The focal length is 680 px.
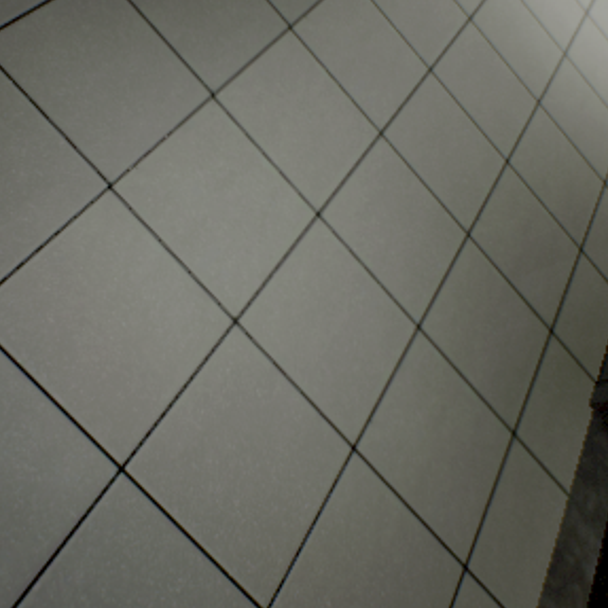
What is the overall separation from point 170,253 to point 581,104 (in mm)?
2506

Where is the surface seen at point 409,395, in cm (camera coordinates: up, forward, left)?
(-27, 220, -31)

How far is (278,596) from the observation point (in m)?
1.75

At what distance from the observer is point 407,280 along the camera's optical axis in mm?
2335

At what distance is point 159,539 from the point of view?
160 centimetres

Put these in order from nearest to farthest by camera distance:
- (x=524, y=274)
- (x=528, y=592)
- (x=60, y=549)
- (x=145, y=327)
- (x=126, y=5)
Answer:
1. (x=60, y=549)
2. (x=145, y=327)
3. (x=126, y=5)
4. (x=528, y=592)
5. (x=524, y=274)

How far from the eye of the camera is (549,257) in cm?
288

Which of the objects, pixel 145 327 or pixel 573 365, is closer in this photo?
pixel 145 327

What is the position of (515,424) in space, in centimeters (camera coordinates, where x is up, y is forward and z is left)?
(-39, 247, -69)

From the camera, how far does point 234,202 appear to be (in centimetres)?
197

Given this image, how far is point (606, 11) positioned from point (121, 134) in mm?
3311

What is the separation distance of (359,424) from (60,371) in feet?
2.94

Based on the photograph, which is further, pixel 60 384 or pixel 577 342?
pixel 577 342

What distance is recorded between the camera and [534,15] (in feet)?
11.2

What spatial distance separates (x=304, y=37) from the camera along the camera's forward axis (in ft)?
7.68

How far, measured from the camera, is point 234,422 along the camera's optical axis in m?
1.79

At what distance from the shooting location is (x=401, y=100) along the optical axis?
258 centimetres

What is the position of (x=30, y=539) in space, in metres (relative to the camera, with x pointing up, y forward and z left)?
(-0.49, 1.42, 0.58)

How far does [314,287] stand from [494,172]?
1149mm

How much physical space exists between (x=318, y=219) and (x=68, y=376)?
0.96 meters

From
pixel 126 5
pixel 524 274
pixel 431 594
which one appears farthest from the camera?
pixel 524 274

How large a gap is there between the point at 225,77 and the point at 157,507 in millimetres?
1275

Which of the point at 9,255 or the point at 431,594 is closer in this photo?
the point at 9,255
